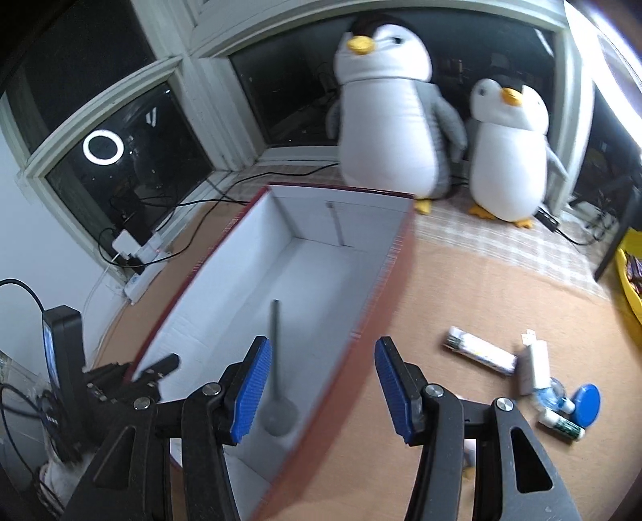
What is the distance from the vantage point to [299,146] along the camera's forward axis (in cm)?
54.0

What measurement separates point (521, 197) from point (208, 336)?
0.443m

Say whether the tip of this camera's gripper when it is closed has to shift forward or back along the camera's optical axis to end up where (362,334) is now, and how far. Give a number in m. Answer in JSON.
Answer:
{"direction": "forward", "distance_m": 0.030}

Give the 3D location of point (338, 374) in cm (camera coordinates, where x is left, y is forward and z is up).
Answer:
(-1.0, 14.3, -5.9)

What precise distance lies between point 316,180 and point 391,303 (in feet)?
1.100

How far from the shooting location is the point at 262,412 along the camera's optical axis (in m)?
0.233

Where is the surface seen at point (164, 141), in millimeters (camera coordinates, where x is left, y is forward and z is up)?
(381, 441, 332)

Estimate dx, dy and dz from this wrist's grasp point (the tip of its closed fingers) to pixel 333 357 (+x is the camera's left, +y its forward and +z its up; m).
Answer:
(-0.011, 0.124, -0.047)

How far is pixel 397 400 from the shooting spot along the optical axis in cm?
7.5

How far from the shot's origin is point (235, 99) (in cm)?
45.5

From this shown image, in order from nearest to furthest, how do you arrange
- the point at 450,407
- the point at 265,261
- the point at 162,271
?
the point at 450,407, the point at 265,261, the point at 162,271

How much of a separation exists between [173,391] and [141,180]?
481mm

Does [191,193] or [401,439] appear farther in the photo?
[191,193]

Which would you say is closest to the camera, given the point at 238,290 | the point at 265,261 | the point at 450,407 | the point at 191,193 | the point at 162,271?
the point at 450,407

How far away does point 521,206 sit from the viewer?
24.8 cm

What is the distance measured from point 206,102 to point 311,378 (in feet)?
2.048

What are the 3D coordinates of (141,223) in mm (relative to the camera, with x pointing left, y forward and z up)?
(370, 400, 113)

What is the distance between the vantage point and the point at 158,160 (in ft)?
1.474

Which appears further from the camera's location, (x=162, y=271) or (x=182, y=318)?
(x=162, y=271)

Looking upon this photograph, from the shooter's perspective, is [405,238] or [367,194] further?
[367,194]

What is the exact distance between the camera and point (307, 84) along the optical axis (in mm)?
390

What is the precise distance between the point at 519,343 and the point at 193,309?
1.179ft

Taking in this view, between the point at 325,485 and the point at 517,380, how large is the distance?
21.7 centimetres

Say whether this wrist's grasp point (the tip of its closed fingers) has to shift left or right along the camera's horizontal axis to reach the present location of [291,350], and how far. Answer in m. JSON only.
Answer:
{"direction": "left", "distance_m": 0.036}

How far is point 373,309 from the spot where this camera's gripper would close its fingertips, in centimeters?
5.1

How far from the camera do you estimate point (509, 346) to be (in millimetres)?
202

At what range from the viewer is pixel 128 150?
37.0cm
